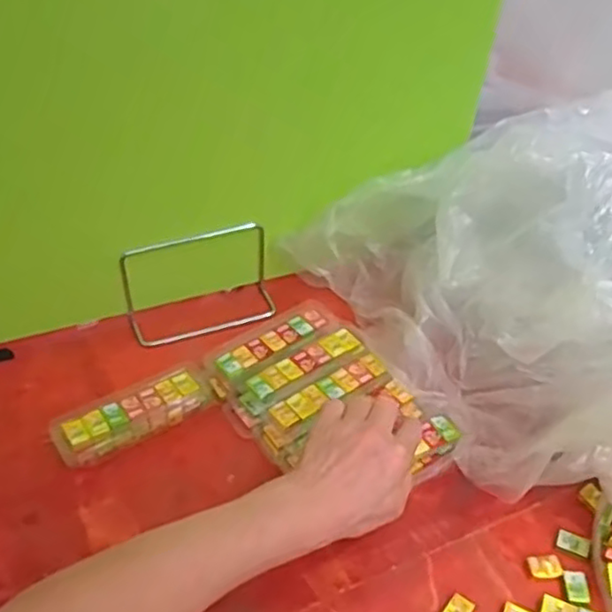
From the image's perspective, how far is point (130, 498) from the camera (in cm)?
55.6

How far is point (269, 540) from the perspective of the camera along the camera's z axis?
419 mm

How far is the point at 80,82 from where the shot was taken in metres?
0.621

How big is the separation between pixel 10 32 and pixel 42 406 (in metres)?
0.321

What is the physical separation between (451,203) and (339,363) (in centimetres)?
17.5

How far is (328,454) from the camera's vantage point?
1.569ft

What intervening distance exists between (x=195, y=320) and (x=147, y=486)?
208 mm

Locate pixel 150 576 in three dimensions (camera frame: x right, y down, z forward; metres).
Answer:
(-0.089, 0.155, 0.369)

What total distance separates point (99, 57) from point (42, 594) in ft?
1.529

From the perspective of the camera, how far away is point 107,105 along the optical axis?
0.654 metres

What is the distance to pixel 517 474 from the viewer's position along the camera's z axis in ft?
1.655

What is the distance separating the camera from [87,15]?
0.592m

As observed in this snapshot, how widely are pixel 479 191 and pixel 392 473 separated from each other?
273 mm

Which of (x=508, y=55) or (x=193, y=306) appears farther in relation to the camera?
(x=508, y=55)

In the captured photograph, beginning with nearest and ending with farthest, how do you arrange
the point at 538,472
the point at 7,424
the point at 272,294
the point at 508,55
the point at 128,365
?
1. the point at 538,472
2. the point at 7,424
3. the point at 128,365
4. the point at 272,294
5. the point at 508,55

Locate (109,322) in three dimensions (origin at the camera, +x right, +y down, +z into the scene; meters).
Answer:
(-0.205, 0.020, 0.698)

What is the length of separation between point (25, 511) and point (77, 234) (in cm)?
28.8

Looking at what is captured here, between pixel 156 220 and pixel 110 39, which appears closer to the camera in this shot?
pixel 110 39

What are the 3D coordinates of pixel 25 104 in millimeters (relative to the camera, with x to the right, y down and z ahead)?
(-238, -167, 587)

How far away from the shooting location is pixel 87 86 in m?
0.627

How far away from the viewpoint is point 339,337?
2.147 ft

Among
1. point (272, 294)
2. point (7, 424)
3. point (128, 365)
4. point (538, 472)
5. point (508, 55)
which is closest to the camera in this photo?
point (538, 472)

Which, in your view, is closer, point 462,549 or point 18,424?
point 462,549
